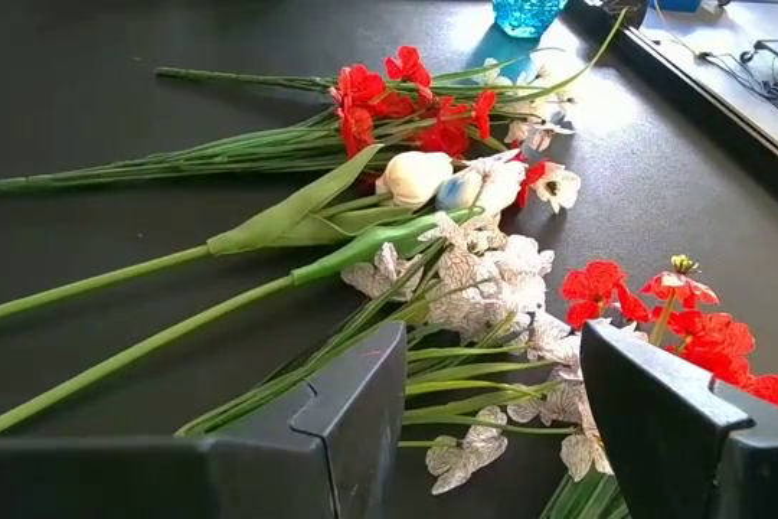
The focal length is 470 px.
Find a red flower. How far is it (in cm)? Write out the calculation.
Pixel: (670, 283)
Edges: (650, 280), (717, 302)
Span in pixels = √((717 − 650)² + (302 − 280)²) = 71 px
Real span ≈ 2.9 cm
Depth = focal length × real span / span in pixels = 470 × 2.9 / 71 = 19.2 cm
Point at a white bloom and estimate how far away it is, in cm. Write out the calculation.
Pixel: (417, 170)
Edges: (394, 158), (435, 193)
Span in pixels = √((435 − 394)² + (193 − 158)²) = 54 px
Real span ≈ 2.9 cm
Depth = focal length × real span / span in pixels = 470 × 2.9 / 54 = 25.2 cm
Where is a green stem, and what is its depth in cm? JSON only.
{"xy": [97, 281], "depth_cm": 19.5}
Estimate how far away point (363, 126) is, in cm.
27.2
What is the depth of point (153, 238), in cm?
22.8
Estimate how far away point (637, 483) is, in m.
0.081
